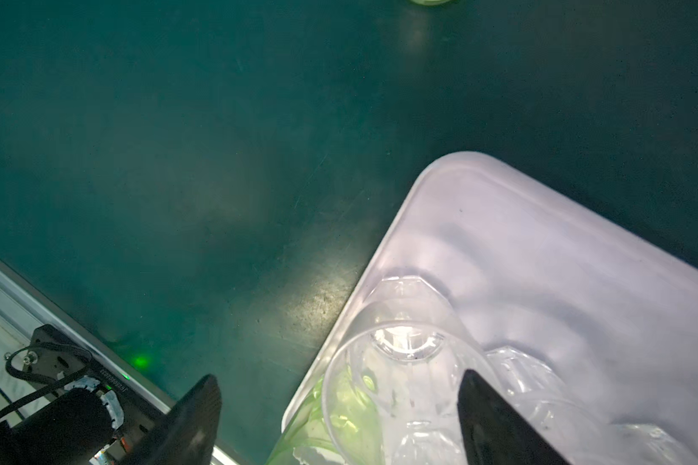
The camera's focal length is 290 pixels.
Need the left-right offset of the tray near [540, 256] wrt the fingertips.
Answer: 13.9 cm to the right
